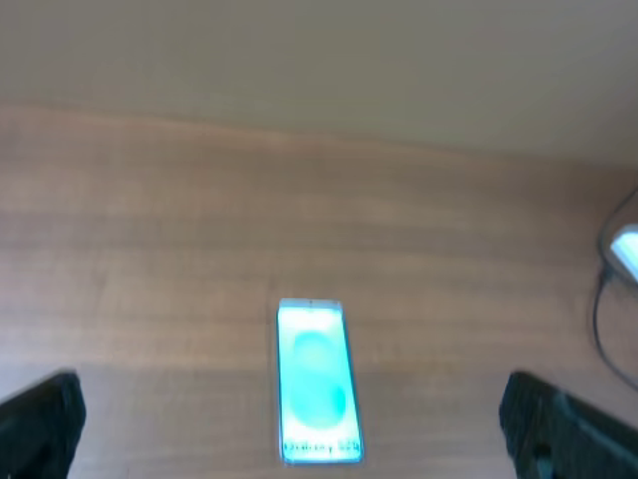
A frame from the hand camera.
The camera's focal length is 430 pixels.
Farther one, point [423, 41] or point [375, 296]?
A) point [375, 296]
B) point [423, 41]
B
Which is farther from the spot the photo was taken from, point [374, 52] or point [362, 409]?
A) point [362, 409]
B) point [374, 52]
B
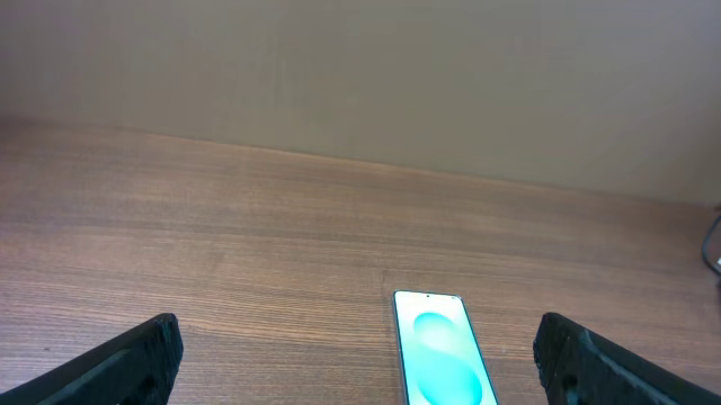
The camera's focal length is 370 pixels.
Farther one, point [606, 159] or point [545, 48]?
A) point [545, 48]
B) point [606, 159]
B
